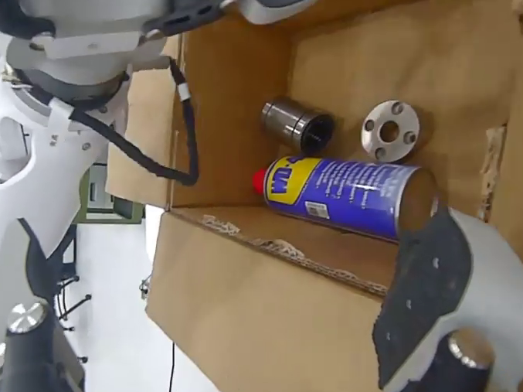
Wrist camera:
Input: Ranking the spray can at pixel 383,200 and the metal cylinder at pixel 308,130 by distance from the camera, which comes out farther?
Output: The metal cylinder.
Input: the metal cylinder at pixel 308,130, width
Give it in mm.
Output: 47 mm.
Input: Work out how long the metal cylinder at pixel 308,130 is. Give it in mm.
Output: 87 mm.
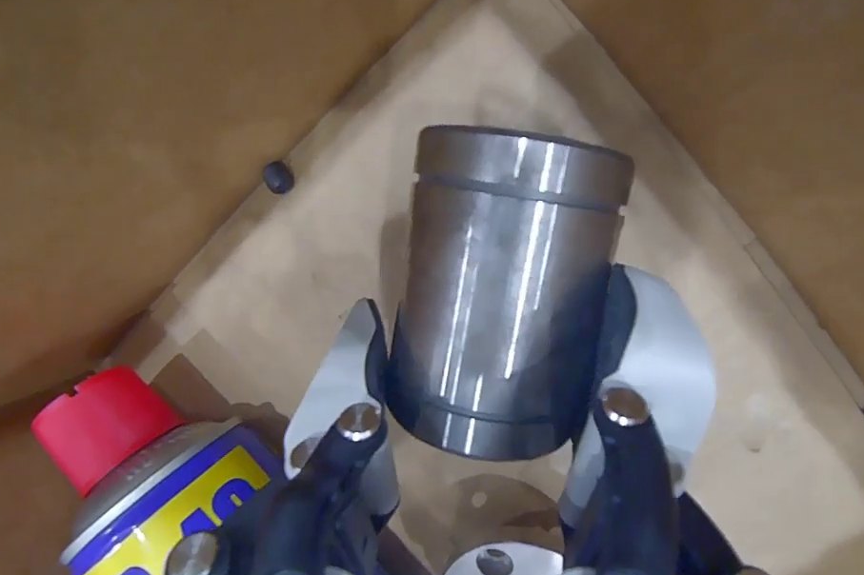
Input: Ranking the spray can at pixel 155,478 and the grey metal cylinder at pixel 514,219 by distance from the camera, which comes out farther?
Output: The spray can.
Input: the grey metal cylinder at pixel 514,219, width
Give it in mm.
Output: 43 mm.
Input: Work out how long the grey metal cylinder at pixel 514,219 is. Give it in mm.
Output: 67 mm.
